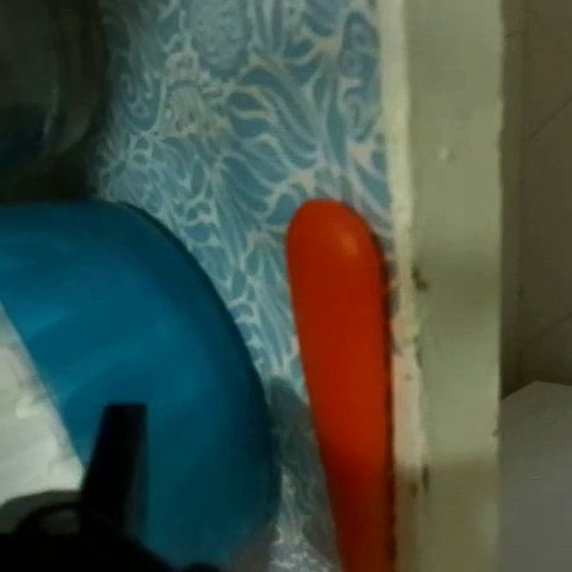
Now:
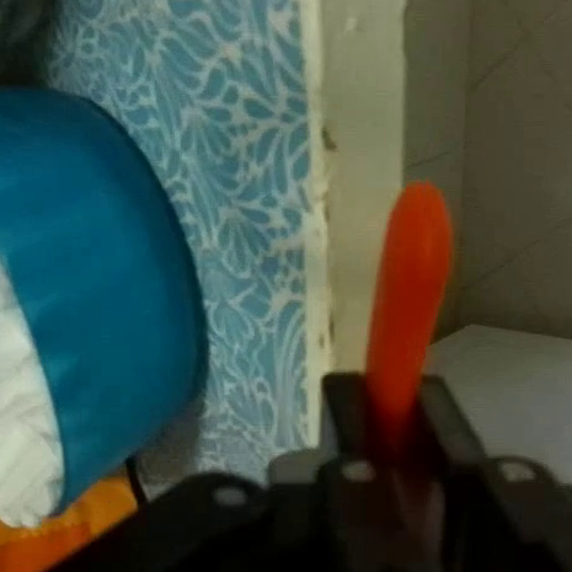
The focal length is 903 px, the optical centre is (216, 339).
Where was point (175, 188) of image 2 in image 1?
[240, 310]
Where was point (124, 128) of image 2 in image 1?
[182, 243]
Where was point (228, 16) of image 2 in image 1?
[299, 142]
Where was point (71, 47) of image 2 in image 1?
[123, 156]
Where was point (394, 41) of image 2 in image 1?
[490, 167]
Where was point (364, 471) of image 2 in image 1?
on the gripper
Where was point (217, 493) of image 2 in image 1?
on the gripper
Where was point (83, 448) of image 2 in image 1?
out of view
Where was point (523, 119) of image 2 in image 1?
out of view
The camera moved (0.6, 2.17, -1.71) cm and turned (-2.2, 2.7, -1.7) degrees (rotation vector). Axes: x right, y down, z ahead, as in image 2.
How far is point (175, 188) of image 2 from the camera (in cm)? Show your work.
Match in image 1: (240, 310)
Lens distortion: small
With the camera's turn undone = (240, 310) rotated by (2.2, -2.7, 1.7) degrees = (199, 275)
Disparity in y = 275 - 188 = 87 px
Pixels from centre = 275 - 339 = -64 px
Depth = (focal length * move down - pixels from centre * move ahead) / disparity = (903 * 2.17 - (-64) * (-1.71)) / 87 = (1959.51 - 109.44) / 87 = 1850.07 / 87 = 21.3 cm
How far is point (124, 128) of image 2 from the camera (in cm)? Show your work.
Match in image 1: (182, 243)
Lens distortion: small
With the camera's turn undone = (182, 243) rotated by (2.2, -2.7, 1.7) degrees = (142, 206)
Disparity in y = 206 - 128 = 78 px
Pixels from centre = 206 - 339 = -133 px
Depth = (focal length * move down - pixels from centre * move ahead) / disparity = (903 * 2.17 - (-133) * (-1.71)) / 78 = (1959.51 - 227.43) / 78 = 1732.08 / 78 = 22.2 cm
